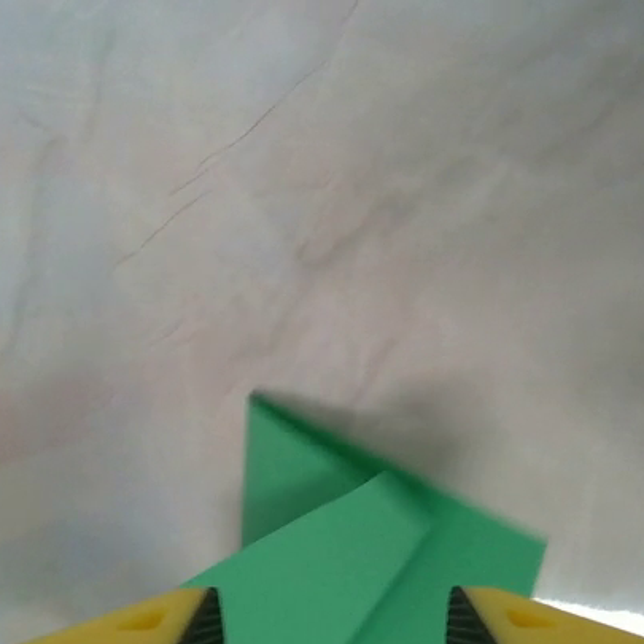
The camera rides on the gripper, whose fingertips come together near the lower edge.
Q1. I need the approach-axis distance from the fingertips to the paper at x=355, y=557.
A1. 2.2 in

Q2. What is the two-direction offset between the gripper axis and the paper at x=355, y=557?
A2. 0.2 in to the right, then 1.5 in down

